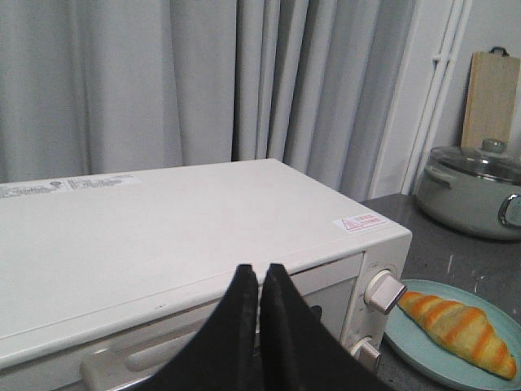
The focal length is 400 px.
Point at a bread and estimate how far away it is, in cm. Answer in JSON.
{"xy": [460, 327], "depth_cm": 49.2}
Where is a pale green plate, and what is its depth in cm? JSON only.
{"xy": [438, 364], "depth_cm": 47.1}
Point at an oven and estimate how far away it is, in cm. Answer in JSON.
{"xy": [118, 262], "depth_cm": 25.5}
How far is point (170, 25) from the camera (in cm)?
53.4
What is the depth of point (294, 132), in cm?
78.1
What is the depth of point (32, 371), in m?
0.189
